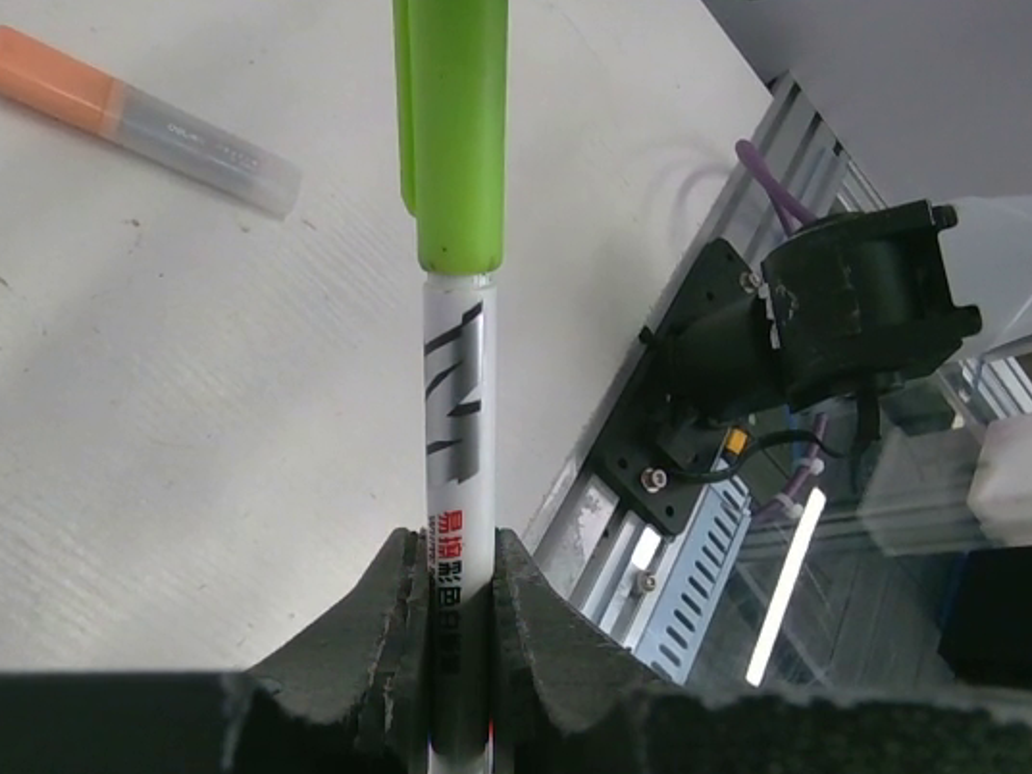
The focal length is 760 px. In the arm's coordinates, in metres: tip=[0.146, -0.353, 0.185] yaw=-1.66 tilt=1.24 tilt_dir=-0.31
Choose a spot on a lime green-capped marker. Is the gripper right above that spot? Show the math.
Lime green-capped marker: at (451, 29)
Spot straight below the gripper: (231, 610)
Error right in the picture ≈ -0.045 m, ignoring height (the point only appears right of the landing spot because of the viewpoint)
Error up in the picture ≈ 0.043 m
Picture right, in the arm's axes = (cos(yaw), sin(yaw)) = (cos(-1.66), sin(-1.66)) = (-0.089, -0.996)
Picture up, in the arm's axes = (-sin(yaw), cos(yaw)) = (0.996, -0.089)
Move = error right × picture right + error up × picture up = -0.045 × (-0.089, -0.996) + 0.043 × (0.996, -0.089) = (0.047, 0.041) m
New position = tip + move = (0.146, -0.353) + (0.047, 0.041) = (0.193, -0.312) m
Distance to move = √(0.047² + 0.041²) = 0.062 m
Lined up (within 0.02 m)? 0.062 ≥ 0.02, so no
